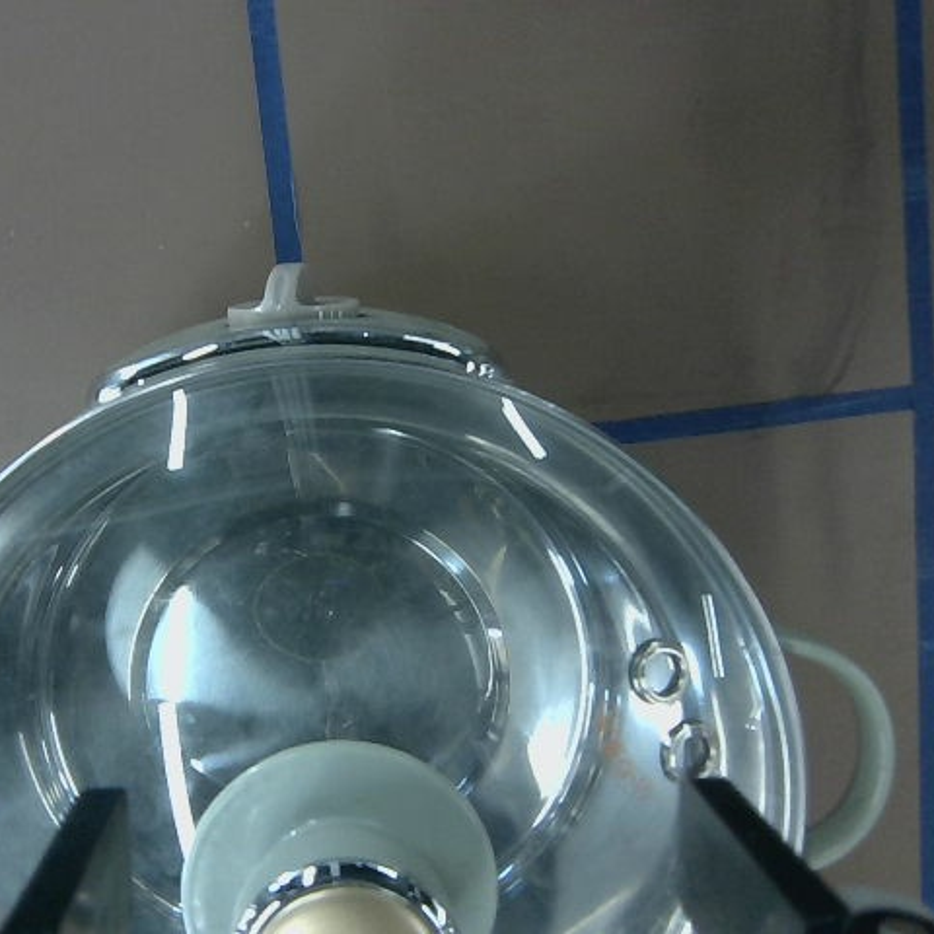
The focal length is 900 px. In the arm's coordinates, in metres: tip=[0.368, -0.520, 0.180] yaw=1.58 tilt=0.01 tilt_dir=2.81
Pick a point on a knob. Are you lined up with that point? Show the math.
Knob: pixel (345, 901)
Spot straight below the gripper: (368, 626)
Gap right in the picture ≈ -0.009 m
Gap up in the picture ≈ -0.023 m
Picture right, in the arm's axes = (cos(yaw), sin(yaw)) = (cos(1.58), sin(1.58)) = (-0.009, 1.000)
Picture up, in the arm's axes = (-sin(yaw), cos(yaw)) = (-1.000, -0.009)
Move = gap right · picture right + gap up · picture up = -0.009 · (-0.009, 1.000) + (-0.023) · (-1.000, -0.009) = (0.023, -0.009) m
Goal = tip + move = (0.368, -0.520) + (0.023, -0.009) = (0.391, -0.529) m
Distance to move = √(0.023² + (-0.009)²) = 0.025 m
Lined up (within 0.02 m)? 0.025 ≥ 0.02, so no
